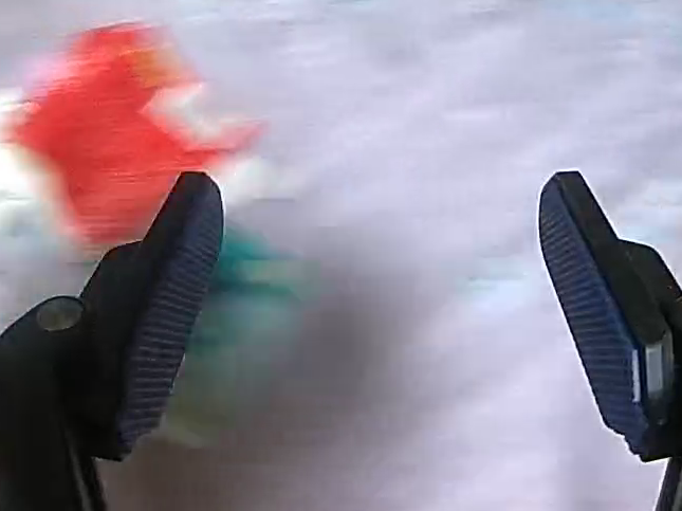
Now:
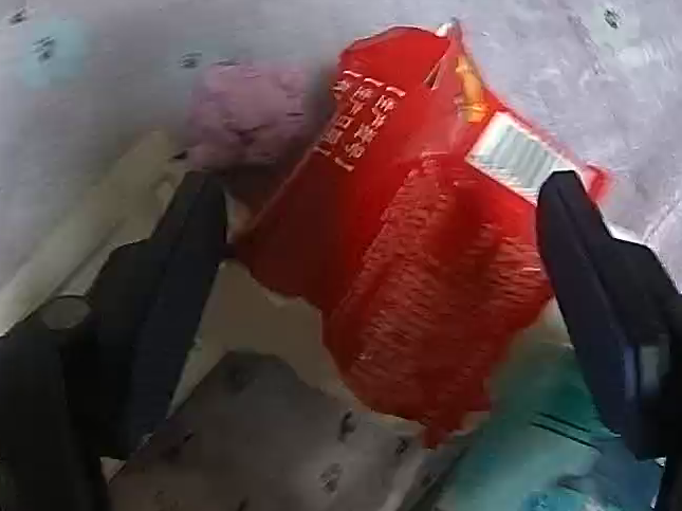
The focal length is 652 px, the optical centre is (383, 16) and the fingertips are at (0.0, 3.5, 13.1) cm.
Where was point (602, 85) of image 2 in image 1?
[289, 78]
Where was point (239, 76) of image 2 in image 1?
[53, 65]
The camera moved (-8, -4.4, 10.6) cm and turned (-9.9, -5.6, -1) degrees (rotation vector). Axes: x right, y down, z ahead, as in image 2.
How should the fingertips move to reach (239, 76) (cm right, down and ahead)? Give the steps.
Match in image 1: (53, 65)
Lens distortion: noticeable, but triangulation still works here
With the camera's turn undone = (53, 65) rotated by (9.9, 5.6, 1) degrees = (129, -53)
Disparity in y = -53 - 76 = -129 px
Pixels from centre = -53 - 16 = -69 px
Depth = (focal length × move down - pixels from centre × move ahead) / disparity = (652 × (-4.4) - (-69) × 10.6) / (-129) = (-2868.8 - (-731.4)) / (-129) = -2137.4 / (-129) = 16.6 cm
Right of the camera = (x - centre x) × depth / focal length = (239 - 383) × 16.6 / 652 = -3.7 cm
Down from the camera = (y - centre y) × depth / focal length = (76 - 16) × 16.6 / 652 = 1.5 cm
From the fingertips = (right, down, depth) - fingertips = (-3.7, 1.5, 16.6) - (0.0, 3.5, 13.1) = (-3.7, -2.0, 3.5) cm
Between the fingers? no
